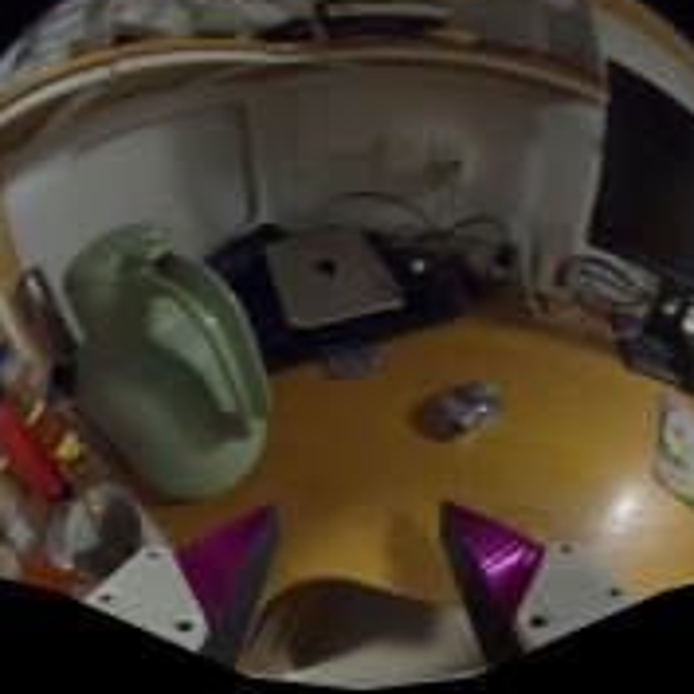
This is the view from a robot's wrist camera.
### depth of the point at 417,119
0.591 meters from the camera.

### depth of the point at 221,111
0.571 meters from the camera.

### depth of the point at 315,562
0.277 meters from the camera.

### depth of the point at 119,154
0.397 meters from the camera.

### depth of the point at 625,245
0.362 meters from the camera.

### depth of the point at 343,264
0.580 meters from the camera.

